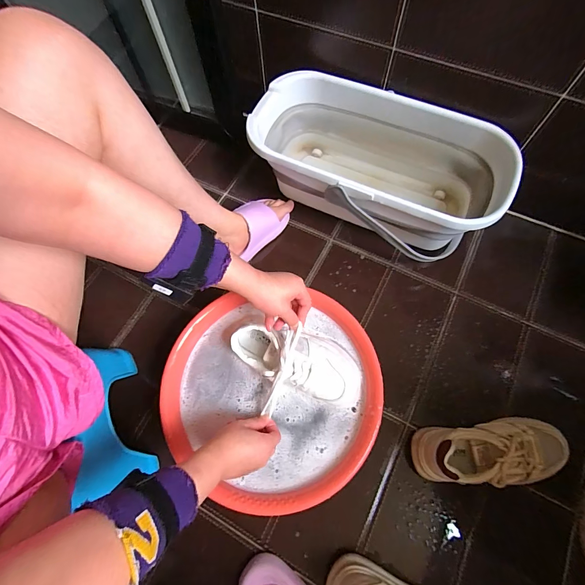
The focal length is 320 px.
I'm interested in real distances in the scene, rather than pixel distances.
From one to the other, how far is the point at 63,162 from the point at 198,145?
0.663 metres

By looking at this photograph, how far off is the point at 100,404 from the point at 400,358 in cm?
54.1

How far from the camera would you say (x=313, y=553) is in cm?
55.0

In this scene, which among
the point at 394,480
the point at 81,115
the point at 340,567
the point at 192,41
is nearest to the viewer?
the point at 81,115

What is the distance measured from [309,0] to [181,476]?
0.922 metres

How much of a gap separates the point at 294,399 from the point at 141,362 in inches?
14.26

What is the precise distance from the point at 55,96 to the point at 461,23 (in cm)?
60.7

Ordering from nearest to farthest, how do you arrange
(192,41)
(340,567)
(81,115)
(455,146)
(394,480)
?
1. (81,115)
2. (340,567)
3. (394,480)
4. (455,146)
5. (192,41)

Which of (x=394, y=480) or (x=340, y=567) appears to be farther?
(x=394, y=480)

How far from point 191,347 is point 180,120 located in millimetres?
628

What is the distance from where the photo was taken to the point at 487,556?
540 millimetres

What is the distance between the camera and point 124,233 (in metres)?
0.321

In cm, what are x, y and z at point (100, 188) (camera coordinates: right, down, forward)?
(-17.5, -9.5, 29.4)

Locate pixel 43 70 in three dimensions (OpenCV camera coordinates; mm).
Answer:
(-273, -242, 353)

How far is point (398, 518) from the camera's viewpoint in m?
0.573

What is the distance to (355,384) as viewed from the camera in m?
0.555

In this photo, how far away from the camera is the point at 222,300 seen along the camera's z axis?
1.984 ft

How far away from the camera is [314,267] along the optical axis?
74.5 cm

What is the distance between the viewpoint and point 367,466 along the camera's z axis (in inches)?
23.69

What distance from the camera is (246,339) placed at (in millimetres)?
600

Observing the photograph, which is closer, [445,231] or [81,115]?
[81,115]

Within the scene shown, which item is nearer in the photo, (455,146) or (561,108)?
(561,108)

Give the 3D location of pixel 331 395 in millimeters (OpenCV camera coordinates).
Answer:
(65, 171, 537)
